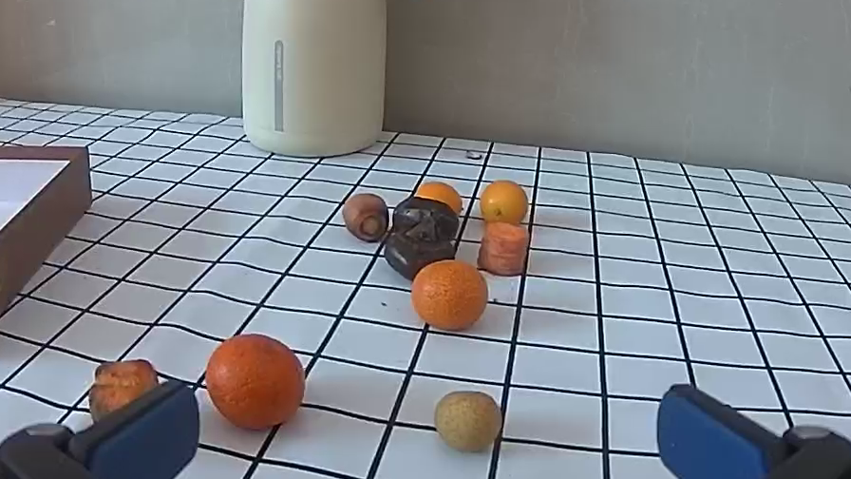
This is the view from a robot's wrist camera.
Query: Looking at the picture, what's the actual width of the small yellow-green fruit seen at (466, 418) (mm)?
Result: 28
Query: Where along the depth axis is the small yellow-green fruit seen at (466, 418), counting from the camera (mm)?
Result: 281
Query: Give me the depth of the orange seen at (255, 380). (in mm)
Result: 279
